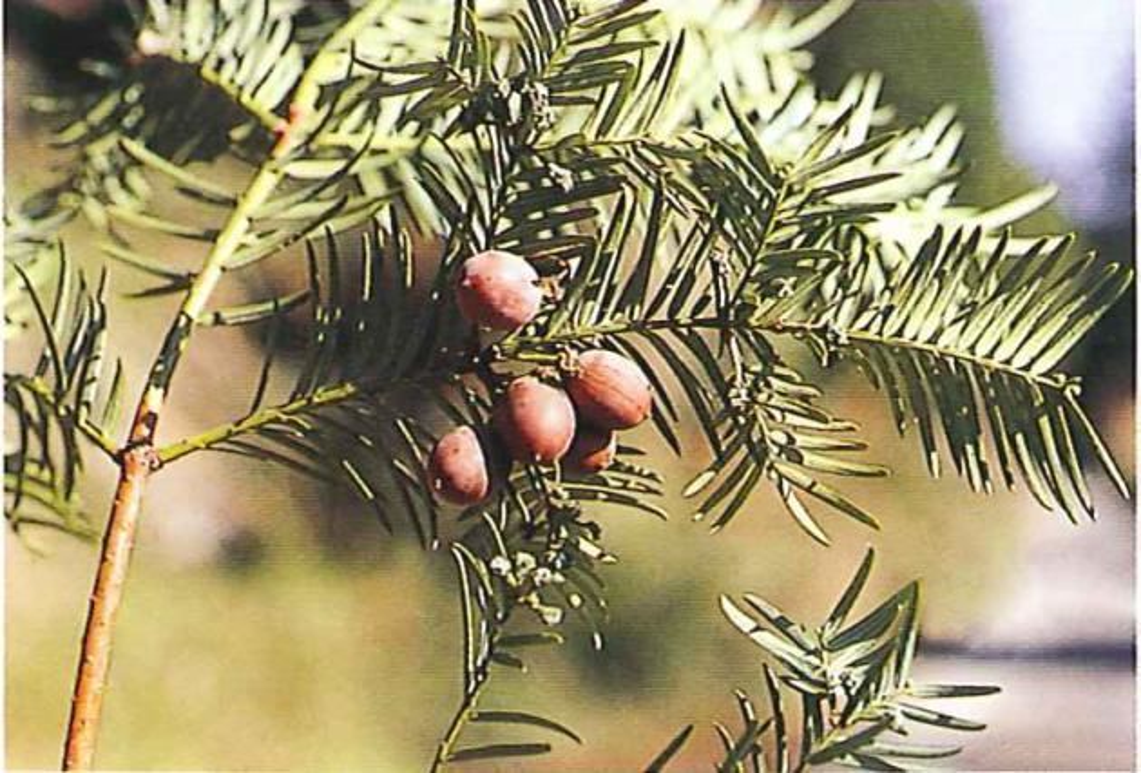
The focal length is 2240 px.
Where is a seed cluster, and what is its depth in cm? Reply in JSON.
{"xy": [531, 399], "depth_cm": 56.0}
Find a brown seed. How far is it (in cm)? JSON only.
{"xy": [498, 290], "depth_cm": 54.8}
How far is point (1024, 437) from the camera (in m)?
0.59
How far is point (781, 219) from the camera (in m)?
0.57
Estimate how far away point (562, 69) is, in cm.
58.7
